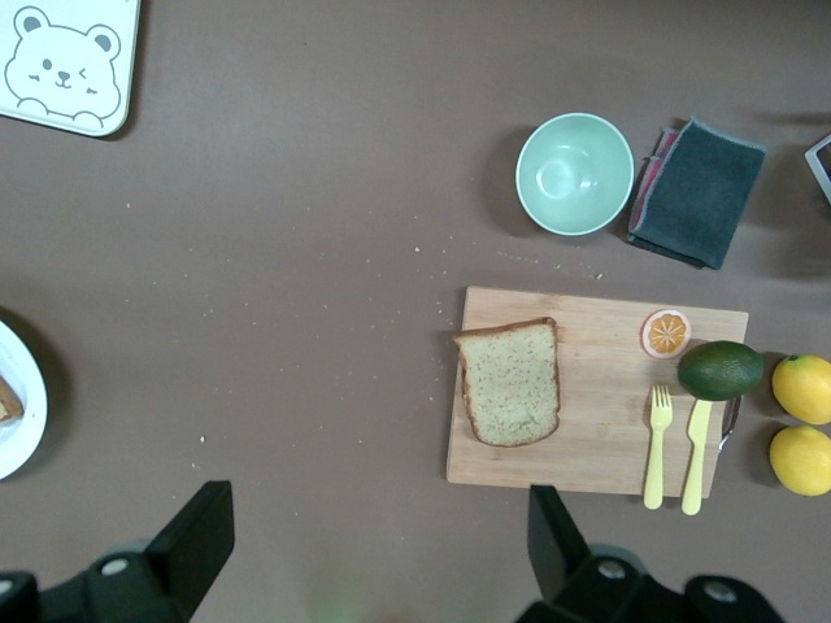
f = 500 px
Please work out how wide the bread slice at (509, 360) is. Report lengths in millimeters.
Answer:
108
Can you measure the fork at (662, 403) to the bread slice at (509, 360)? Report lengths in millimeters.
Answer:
192
